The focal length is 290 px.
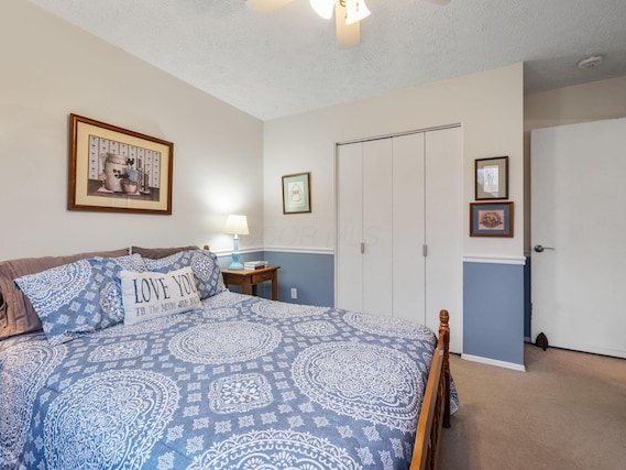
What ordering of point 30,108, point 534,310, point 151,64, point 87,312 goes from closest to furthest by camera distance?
point 87,312
point 30,108
point 151,64
point 534,310

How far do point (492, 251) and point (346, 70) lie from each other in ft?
6.48

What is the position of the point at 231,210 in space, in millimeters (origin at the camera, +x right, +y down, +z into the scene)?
(-881, -260, 3160)

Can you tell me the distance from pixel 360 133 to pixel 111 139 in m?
2.22

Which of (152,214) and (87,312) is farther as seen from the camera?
(152,214)

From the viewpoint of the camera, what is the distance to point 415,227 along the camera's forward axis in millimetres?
2873

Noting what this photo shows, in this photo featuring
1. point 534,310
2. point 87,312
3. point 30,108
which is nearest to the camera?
point 87,312

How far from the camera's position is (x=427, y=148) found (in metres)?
2.81

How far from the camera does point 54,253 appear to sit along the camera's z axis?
180cm

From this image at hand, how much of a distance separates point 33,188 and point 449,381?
2683 millimetres

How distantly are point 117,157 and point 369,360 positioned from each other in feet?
7.12

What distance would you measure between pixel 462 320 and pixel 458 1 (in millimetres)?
2380

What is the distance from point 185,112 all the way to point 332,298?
237 cm

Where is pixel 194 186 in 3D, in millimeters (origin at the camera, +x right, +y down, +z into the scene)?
(-1117, -454, 2743)

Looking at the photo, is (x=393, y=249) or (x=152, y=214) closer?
(x=152, y=214)

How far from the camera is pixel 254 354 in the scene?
121 cm

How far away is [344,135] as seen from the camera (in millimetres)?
3175

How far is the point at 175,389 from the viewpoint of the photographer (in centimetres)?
95

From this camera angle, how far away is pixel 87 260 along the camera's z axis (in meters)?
1.64

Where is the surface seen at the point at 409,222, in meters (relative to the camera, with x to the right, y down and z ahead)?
(0.95, -0.12, 2.90)

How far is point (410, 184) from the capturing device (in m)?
2.89

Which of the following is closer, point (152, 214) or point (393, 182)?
point (152, 214)

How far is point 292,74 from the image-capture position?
255 cm
